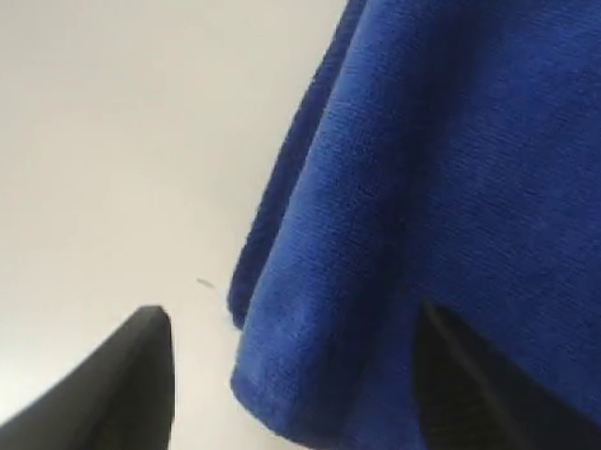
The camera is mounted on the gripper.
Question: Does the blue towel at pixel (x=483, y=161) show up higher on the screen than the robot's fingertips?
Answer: yes

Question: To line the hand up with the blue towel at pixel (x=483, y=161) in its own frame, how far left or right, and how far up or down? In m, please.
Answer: 0.047 right, then 0.024 up

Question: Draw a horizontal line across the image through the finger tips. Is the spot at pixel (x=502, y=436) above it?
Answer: no

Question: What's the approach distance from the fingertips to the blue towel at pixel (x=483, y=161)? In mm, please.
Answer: 43

